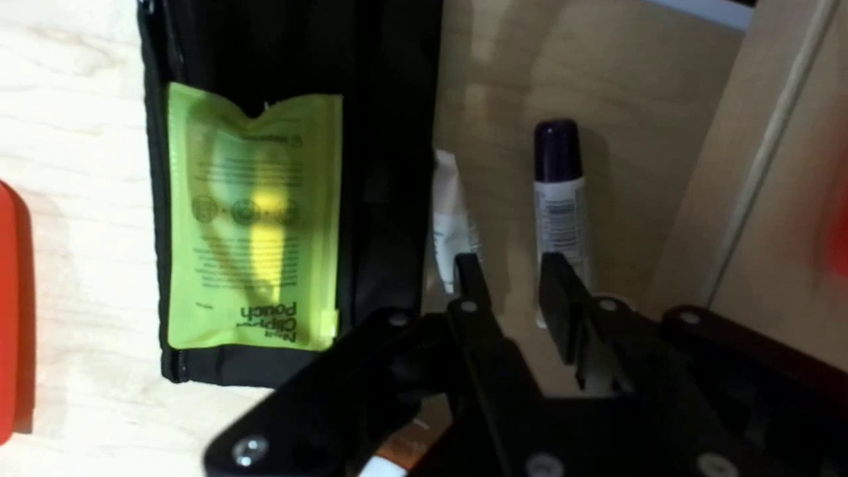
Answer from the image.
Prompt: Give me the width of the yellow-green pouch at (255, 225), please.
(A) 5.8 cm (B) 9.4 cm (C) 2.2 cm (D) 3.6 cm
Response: A

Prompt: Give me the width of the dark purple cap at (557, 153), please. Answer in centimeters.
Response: 1.6 cm

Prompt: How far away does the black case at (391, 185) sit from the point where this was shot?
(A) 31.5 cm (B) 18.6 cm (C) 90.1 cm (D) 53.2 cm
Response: B

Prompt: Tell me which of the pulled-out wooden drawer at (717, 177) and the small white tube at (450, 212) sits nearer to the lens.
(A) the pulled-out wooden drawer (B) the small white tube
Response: A

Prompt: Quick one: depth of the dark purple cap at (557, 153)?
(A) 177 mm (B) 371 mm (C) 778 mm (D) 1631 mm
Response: A

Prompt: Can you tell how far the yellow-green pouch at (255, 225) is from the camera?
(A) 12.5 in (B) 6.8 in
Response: B

